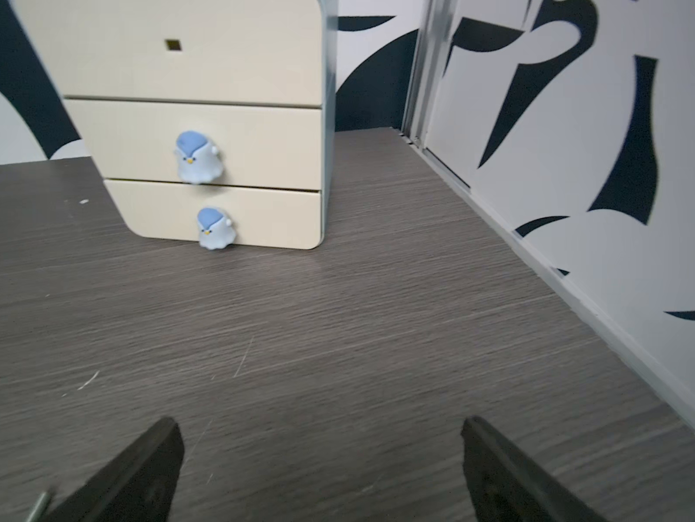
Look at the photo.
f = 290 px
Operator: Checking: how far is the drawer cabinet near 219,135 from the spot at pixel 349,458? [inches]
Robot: It's about 7.8in.
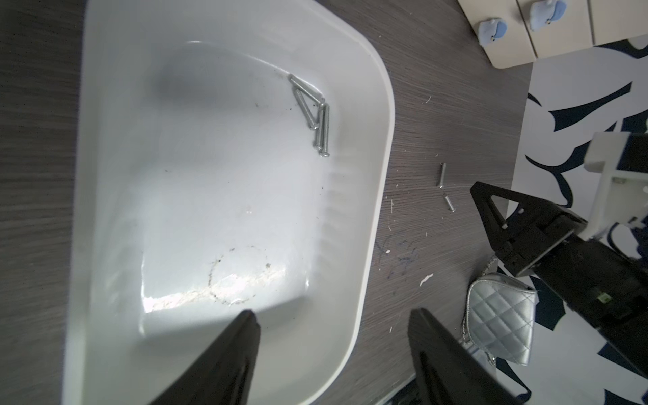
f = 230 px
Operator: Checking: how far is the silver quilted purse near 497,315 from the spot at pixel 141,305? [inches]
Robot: It's about 20.9in.
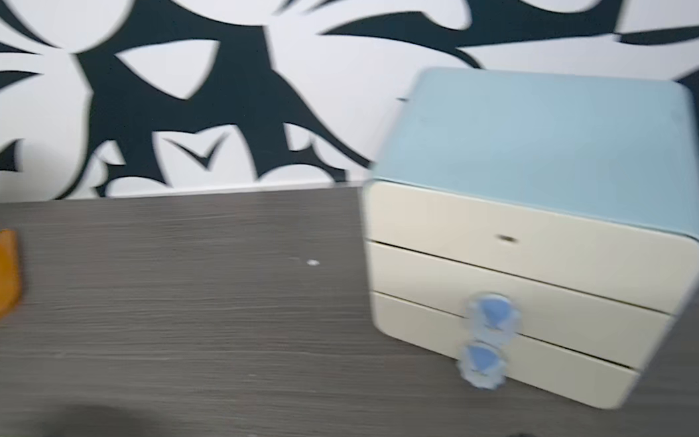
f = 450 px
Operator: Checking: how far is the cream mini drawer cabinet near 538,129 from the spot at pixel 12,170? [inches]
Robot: It's about 25.8in.
